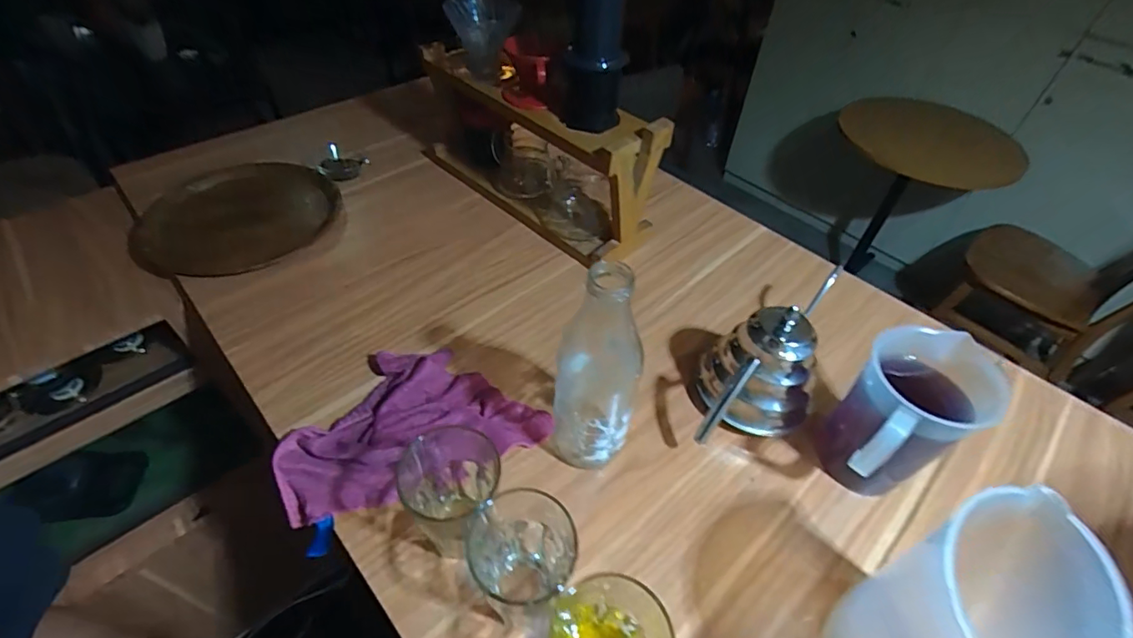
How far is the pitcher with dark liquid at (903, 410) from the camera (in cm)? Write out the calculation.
Opposite edges: (819, 459), (991, 354)
Physical size ≈ 21.2 cm
Size in the image = √((991 − 819)² + (459 − 354)²) = 202 px
Focal length ≈ 510 px
Depth = focal length × physical size ÷ size in the image = 510 × 21.2 ÷ 202 = 53.5 cm
